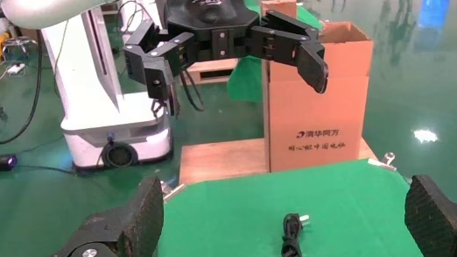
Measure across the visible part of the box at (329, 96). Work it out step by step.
Actual size ≈ 41.6 cm
Edge pixels: (263, 98), (366, 95)
Size in the image = √((366 − 263)² + (98 − 95)²) = 103 px
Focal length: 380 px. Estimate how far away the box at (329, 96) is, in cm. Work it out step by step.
Distance from the camera = focal length × actual size / size in the image = 380 × 41.6 / 103 = 153.5 cm
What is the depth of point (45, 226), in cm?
185.8
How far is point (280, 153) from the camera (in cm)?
170.2
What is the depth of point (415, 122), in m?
2.31
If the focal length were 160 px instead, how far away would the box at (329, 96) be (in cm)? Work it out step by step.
Distance from the camera = focal length × actual size / size in the image = 160 × 41.6 / 103 = 64.6 cm
